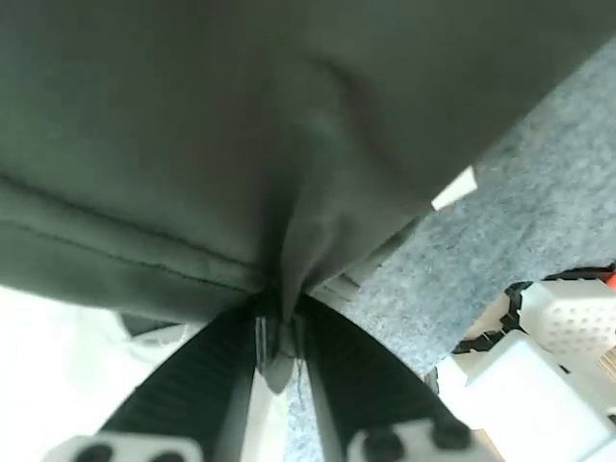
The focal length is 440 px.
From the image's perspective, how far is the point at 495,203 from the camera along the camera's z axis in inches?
6.99

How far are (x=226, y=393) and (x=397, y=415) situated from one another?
3.5 cm

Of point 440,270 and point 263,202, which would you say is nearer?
point 263,202

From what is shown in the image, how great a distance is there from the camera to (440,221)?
0.567 ft

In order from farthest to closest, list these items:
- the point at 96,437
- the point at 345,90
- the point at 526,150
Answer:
the point at 526,150 → the point at 345,90 → the point at 96,437

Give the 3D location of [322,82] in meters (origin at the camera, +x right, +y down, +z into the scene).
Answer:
(0.006, -0.039, 0.117)

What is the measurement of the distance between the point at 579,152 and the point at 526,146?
0.103 ft

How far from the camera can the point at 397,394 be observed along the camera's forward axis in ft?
0.29

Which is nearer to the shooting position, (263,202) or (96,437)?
(96,437)

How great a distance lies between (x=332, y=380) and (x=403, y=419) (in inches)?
0.70

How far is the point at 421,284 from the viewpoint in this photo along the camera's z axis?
193mm

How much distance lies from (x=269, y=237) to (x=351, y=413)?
65 mm

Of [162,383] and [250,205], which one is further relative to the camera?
[250,205]

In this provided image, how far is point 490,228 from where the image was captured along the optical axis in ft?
0.61

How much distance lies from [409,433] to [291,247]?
0.07 m

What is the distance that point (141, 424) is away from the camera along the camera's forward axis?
82 mm

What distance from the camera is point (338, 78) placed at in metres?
0.12

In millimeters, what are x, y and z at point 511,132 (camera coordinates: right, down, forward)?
(74, -33, 153)

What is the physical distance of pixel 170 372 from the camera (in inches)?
3.75

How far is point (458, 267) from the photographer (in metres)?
0.20

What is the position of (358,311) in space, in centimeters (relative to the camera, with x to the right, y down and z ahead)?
(2.6, 3.6, 18.9)

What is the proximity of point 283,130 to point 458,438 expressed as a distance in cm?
8.5

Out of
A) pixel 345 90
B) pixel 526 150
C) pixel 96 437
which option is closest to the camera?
pixel 96 437
